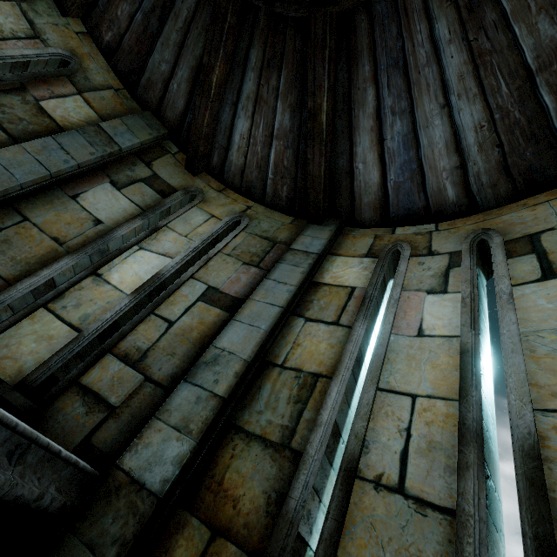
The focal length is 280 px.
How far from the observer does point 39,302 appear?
2.91m

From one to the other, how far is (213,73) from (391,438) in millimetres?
4516

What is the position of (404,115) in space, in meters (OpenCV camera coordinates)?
(1.48, -1.92, 3.28)

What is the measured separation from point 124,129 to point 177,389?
4222mm

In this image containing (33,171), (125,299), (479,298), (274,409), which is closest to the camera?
(274,409)

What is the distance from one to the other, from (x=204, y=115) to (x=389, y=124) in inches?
103

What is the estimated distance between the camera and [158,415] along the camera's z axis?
2260 millimetres

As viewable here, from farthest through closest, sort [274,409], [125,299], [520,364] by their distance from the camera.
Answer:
[125,299], [274,409], [520,364]

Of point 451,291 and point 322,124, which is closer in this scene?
point 451,291

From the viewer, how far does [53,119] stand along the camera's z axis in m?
3.94

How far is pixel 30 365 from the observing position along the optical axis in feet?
8.44

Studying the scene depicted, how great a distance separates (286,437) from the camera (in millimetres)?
2100

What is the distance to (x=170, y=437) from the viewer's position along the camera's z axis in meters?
2.12

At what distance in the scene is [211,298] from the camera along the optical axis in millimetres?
3414

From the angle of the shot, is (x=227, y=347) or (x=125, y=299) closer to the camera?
(x=227, y=347)

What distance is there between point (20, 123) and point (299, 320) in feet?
14.6

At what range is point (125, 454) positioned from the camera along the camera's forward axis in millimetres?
2055

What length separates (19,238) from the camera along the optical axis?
3.20 metres

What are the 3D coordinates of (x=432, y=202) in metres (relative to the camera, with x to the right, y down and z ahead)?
(2.06, -1.01, 3.71)

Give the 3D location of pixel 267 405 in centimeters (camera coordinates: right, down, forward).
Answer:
(-9, 107, 235)

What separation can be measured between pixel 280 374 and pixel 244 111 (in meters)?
3.73

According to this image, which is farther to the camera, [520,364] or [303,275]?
[303,275]

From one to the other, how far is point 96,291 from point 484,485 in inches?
148
